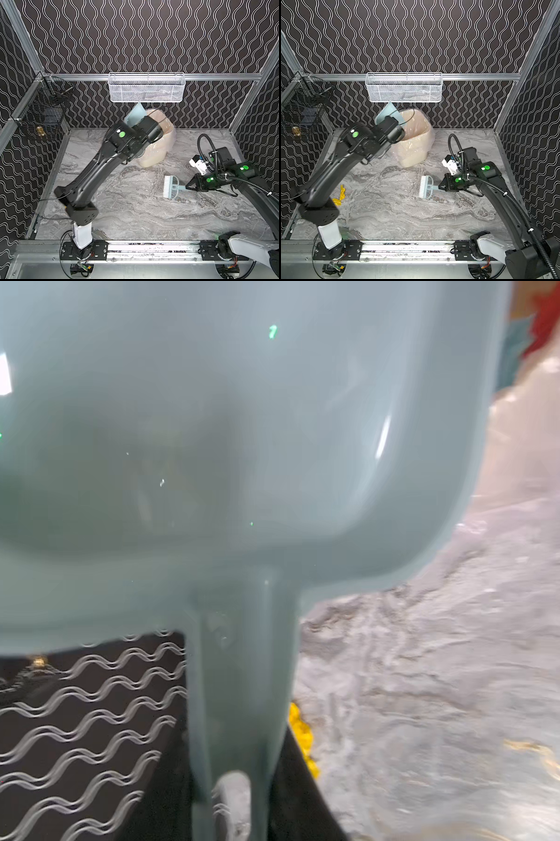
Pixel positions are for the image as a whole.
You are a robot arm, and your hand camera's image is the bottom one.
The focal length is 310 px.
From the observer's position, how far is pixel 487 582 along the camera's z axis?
37.3 centimetres

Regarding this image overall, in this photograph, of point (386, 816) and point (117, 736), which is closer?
point (386, 816)

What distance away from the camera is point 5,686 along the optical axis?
1.281 ft

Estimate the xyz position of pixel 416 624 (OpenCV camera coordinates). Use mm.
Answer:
(158, 69, 406)

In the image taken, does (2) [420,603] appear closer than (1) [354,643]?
Yes

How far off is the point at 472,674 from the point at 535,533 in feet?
0.49

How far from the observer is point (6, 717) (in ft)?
1.25

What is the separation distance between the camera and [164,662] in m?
0.61

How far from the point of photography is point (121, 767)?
479 mm

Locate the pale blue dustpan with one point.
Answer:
(134, 450)

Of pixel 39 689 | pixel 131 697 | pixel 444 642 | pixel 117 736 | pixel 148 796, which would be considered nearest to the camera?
pixel 148 796

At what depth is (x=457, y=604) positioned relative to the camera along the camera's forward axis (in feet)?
1.27

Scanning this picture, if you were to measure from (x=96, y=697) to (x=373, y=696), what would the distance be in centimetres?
42.1

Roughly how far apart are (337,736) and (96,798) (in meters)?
0.36

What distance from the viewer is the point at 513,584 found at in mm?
361

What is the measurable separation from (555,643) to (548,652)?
0.033 feet

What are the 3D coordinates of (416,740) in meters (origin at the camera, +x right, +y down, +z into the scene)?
(0.154, 0.193, 0.403)

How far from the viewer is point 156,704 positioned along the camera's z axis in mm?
567
